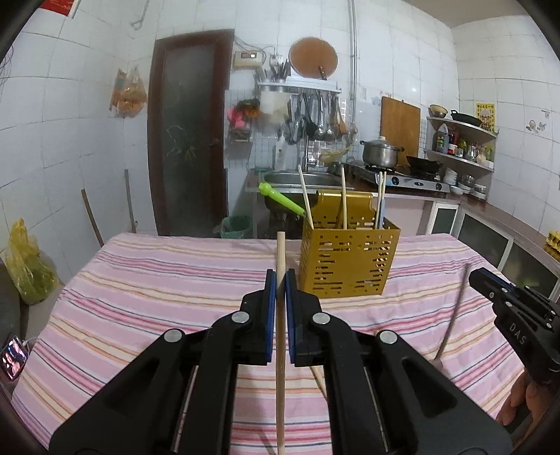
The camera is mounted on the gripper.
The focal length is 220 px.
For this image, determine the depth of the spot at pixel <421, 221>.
128.0 cm
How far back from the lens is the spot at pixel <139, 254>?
40.5 cm
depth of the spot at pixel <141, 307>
27.6 cm
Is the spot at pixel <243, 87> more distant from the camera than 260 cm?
No
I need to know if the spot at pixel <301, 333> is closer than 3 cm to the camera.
No
